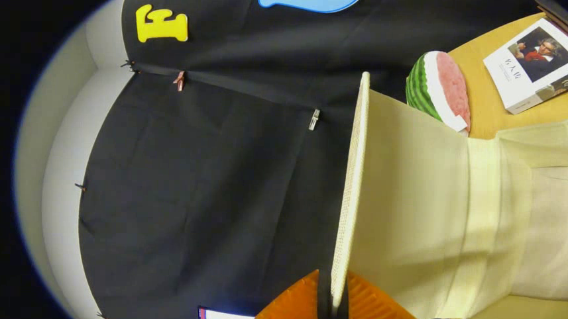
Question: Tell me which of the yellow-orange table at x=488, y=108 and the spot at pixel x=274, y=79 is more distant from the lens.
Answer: spot at pixel x=274, y=79

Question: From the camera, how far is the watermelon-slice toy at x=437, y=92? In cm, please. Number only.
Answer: 34.5

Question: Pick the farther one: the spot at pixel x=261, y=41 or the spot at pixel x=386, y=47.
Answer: spot at pixel x=261, y=41

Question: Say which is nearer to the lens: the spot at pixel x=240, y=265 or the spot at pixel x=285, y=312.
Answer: spot at pixel x=285, y=312

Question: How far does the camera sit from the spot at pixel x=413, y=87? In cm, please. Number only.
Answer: 42.1

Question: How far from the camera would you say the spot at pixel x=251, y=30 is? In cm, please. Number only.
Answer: 66.9

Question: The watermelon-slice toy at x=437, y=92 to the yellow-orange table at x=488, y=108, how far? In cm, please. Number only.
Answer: 13.3

